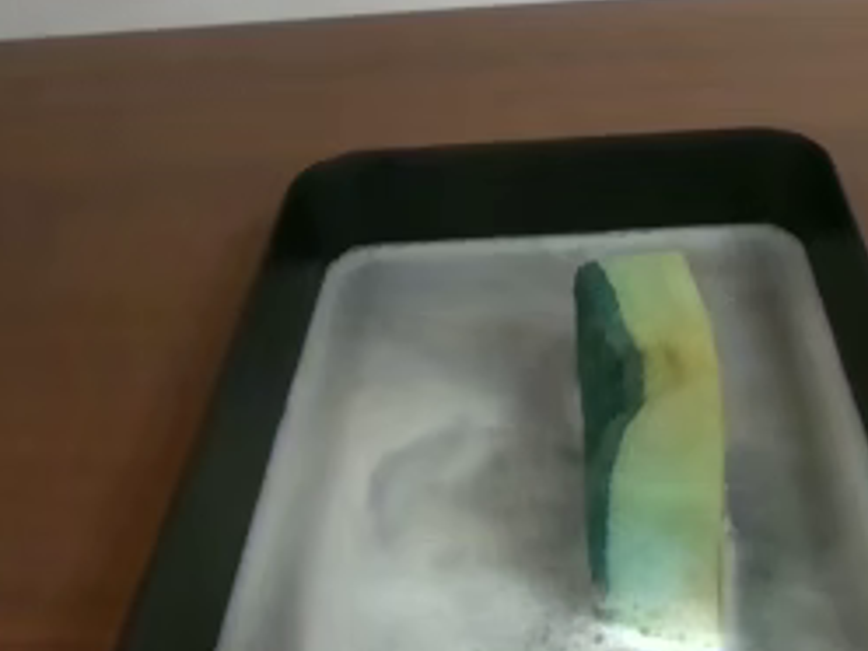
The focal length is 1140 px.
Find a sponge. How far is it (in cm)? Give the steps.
Pixel: (652, 414)
Edge pixels: (642, 257), (665, 641)
Apparent span = √((665 − 642)² + (641 − 257)²) = 385 px
Real span ≈ 10.0 cm
Distance from the camera = focal length × real span / apparent span = 1140 × 10.0 / 385 = 29.6 cm
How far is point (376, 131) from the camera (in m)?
0.51
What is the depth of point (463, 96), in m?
0.53
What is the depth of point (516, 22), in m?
0.60
